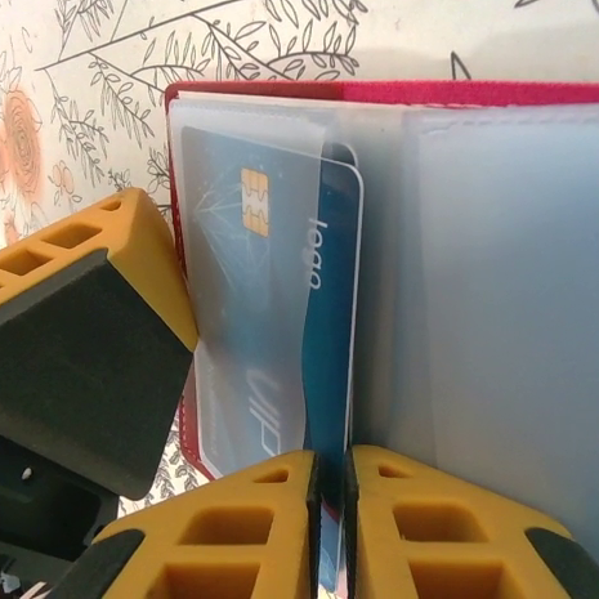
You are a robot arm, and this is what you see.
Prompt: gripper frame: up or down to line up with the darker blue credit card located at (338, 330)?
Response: Shift up.

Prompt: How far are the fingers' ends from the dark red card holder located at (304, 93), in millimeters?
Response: 70 mm, roughly.

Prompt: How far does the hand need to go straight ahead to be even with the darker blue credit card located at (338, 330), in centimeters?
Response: Still 0.7 cm.

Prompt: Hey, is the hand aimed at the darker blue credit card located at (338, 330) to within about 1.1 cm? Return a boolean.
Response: false

